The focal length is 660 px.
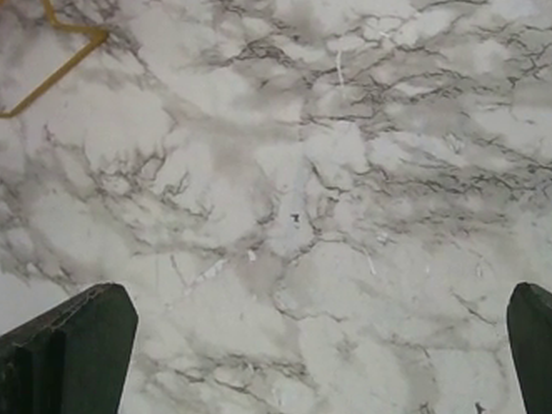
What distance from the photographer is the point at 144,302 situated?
51.1 cm

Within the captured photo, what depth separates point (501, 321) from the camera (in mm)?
326

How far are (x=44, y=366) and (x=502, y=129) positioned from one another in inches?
10.25

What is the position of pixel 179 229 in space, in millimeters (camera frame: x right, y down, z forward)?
(-68, 16, 474)

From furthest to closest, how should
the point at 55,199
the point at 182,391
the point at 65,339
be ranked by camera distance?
the point at 55,199 → the point at 182,391 → the point at 65,339

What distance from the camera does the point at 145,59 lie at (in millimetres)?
473

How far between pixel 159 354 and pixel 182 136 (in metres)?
0.170

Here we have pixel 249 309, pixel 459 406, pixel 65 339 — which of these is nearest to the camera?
pixel 65 339

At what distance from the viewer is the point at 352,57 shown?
363mm

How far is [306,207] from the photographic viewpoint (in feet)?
1.307

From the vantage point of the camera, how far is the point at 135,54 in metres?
0.480

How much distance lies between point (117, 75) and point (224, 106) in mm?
110

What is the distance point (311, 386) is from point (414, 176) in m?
0.155

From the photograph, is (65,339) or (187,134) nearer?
(65,339)

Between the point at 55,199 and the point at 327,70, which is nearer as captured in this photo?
the point at 327,70

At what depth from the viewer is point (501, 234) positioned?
0.320 metres

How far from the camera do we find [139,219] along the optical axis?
1.647 ft

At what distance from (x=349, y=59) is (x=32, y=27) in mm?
315

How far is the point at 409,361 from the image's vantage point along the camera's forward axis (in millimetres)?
365

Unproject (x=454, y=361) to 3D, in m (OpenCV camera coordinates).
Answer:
(0.097, 0.084, 0.346)

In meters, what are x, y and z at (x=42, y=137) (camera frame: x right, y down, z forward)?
(-0.194, -0.058, 0.569)

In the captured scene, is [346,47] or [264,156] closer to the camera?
[346,47]

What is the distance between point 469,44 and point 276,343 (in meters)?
0.224
